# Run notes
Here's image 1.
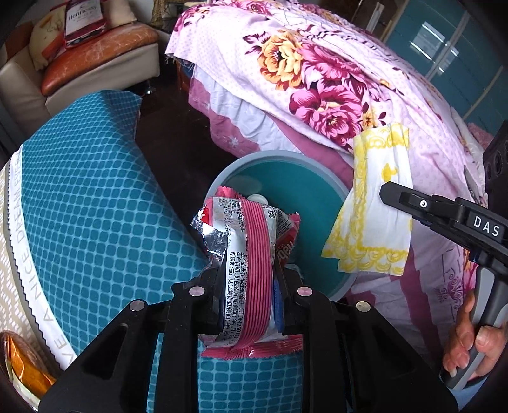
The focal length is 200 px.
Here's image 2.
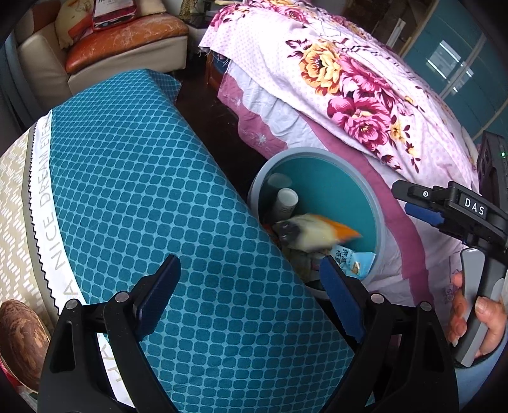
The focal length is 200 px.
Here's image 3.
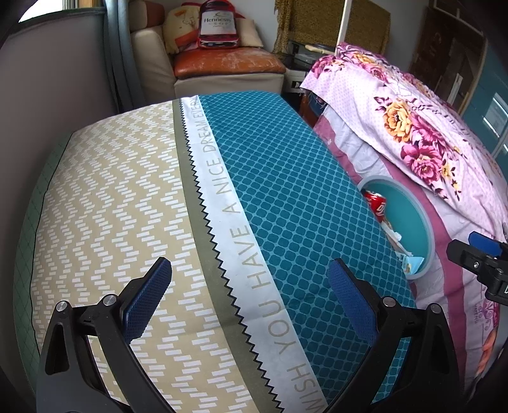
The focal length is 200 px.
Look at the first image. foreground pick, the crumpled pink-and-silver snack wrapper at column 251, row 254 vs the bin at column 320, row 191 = The crumpled pink-and-silver snack wrapper.
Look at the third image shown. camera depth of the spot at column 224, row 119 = 0.329 m.
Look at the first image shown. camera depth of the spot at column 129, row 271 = 0.141 m.
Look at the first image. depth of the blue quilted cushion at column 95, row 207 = 0.155 m.
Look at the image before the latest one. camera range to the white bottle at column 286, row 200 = 0.379 m.
